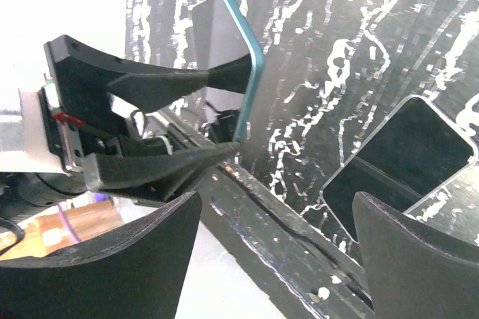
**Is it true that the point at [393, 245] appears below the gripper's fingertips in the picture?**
yes

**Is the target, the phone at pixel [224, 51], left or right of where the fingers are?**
left

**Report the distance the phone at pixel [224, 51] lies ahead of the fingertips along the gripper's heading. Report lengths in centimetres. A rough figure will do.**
28

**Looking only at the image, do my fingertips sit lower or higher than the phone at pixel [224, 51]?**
lower

